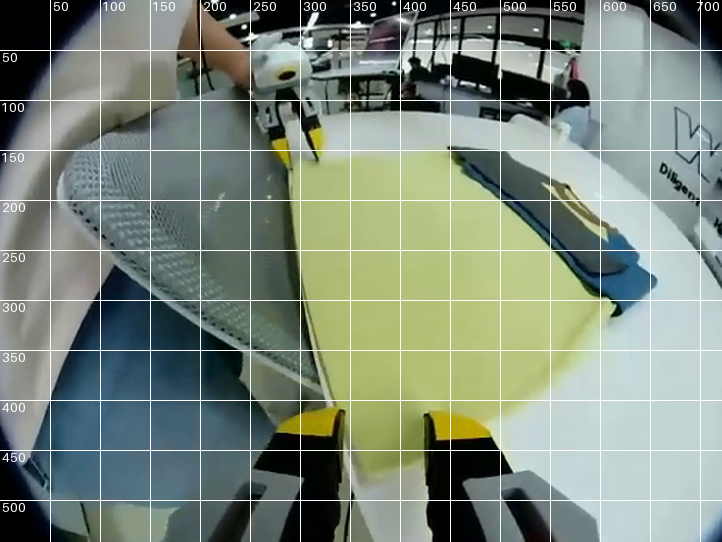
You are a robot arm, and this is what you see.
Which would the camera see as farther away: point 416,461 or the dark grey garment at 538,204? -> the dark grey garment at 538,204
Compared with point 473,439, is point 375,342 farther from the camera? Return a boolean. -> true
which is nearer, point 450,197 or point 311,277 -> point 311,277
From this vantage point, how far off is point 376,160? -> 0.359 m
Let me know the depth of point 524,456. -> 0.095 m
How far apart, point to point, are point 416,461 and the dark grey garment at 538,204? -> 0.328 m
